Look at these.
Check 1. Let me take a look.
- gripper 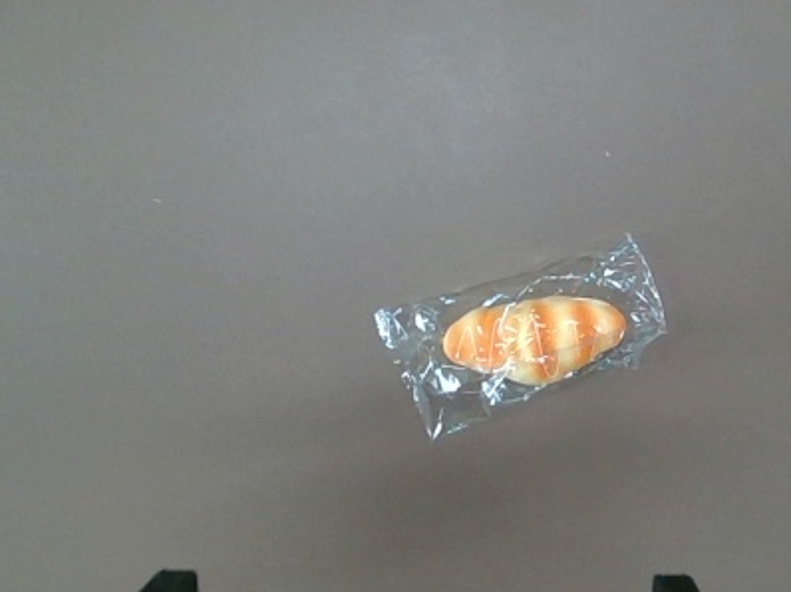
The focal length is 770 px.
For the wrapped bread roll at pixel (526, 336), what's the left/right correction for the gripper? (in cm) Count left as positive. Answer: -5.0
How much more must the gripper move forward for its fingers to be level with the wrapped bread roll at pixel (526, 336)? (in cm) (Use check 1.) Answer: 38.9
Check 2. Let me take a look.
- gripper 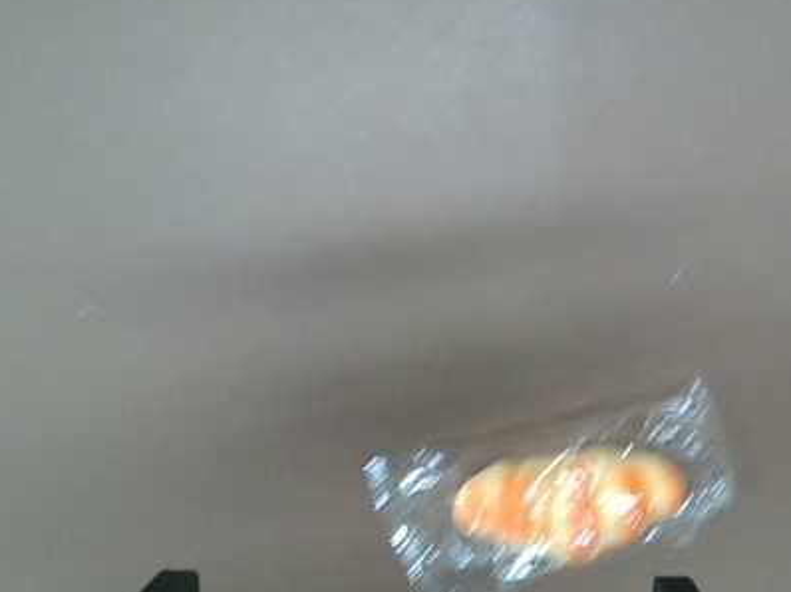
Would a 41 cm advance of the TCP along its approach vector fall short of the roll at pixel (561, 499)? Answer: No.
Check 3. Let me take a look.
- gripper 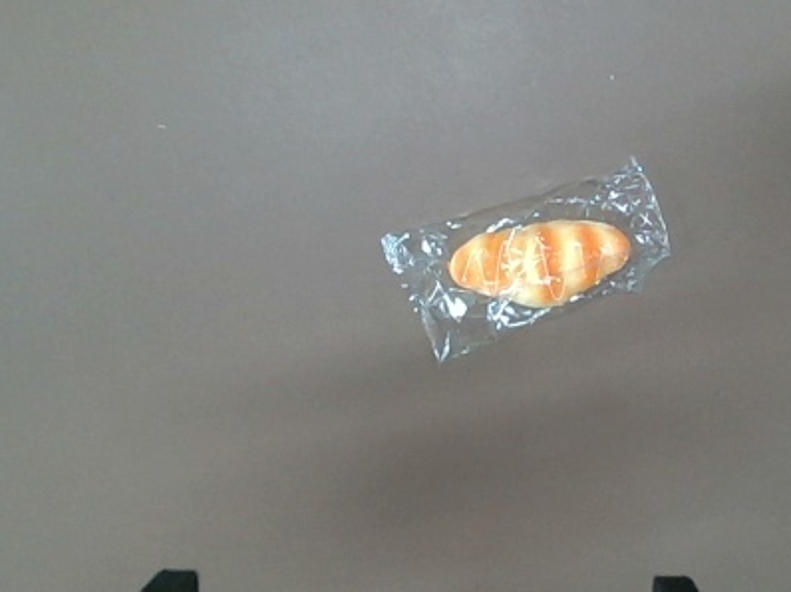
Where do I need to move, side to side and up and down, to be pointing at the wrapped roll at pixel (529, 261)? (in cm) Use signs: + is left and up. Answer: -5.3, 1.4
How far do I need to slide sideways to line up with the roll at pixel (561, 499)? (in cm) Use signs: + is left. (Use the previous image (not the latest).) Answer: -6.3
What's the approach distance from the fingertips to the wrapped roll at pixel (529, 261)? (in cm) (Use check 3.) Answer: 40.4
